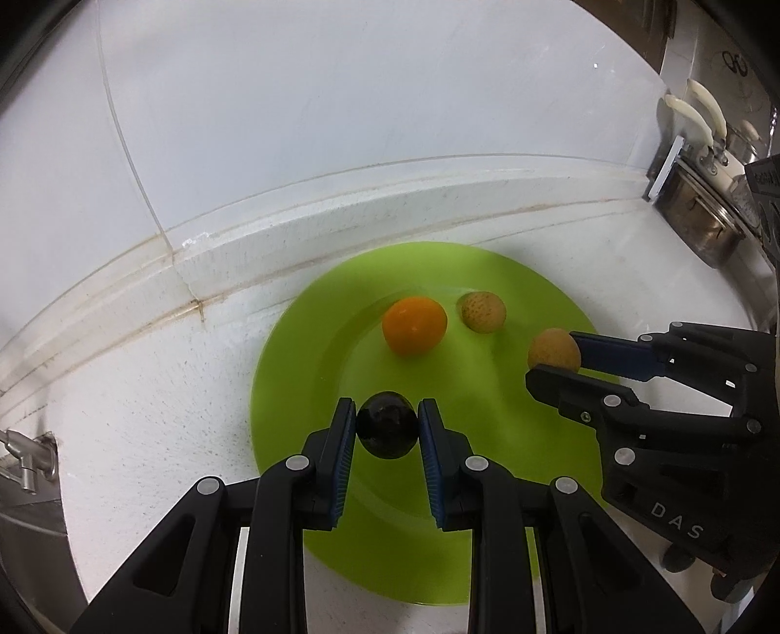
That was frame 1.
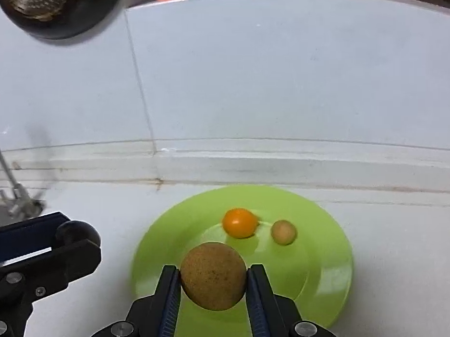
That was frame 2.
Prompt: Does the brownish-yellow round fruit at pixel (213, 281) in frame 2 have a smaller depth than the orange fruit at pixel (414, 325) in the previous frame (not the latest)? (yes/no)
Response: Yes.

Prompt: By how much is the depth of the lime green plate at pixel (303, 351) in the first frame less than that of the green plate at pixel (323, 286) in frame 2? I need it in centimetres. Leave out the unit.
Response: 8.8

